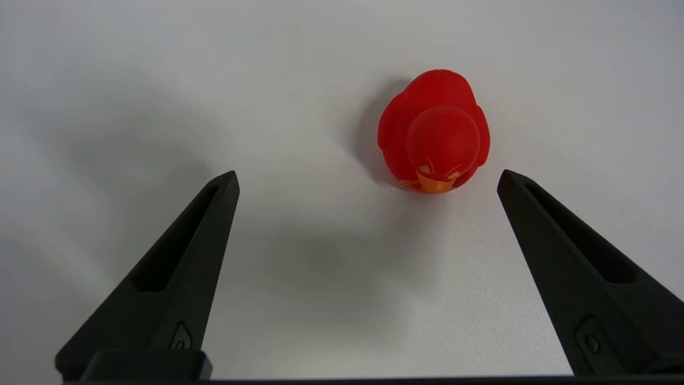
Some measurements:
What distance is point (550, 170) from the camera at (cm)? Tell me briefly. The distance from the camera to point (550, 170) is 15.8 centimetres.
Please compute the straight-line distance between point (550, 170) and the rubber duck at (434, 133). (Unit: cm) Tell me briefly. distance from point (550, 170) to the rubber duck at (434, 133) is roughly 7.5 centimetres
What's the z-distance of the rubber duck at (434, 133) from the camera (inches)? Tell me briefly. Looking through the camera, the rubber duck at (434, 133) is about 4.7 inches away.
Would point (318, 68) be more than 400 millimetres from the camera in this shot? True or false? False.
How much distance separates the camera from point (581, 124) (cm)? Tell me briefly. The range from the camera to point (581, 124) is 16.1 centimetres.
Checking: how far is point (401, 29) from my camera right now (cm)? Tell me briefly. The estimated depth of point (401, 29) from the camera is 17.0 centimetres.
